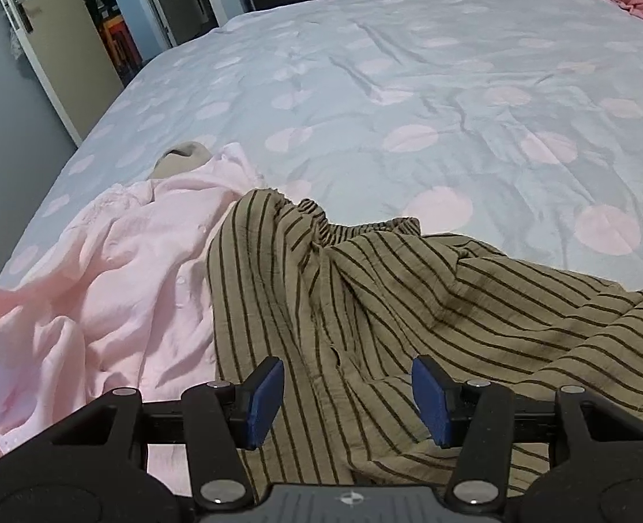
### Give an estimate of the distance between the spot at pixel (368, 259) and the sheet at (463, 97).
roughly 38.7 cm

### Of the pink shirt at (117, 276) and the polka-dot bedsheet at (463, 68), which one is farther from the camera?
the polka-dot bedsheet

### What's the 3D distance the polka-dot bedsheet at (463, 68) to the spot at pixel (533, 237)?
roughly 41.0 cm

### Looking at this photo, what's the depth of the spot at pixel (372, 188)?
roughly 46.7 cm

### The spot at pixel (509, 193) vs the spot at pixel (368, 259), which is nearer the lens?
the spot at pixel (368, 259)

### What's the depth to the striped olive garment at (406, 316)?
roughly 29.1 cm

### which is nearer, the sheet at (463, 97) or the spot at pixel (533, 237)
the spot at pixel (533, 237)

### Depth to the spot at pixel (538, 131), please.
roughly 46.8 cm

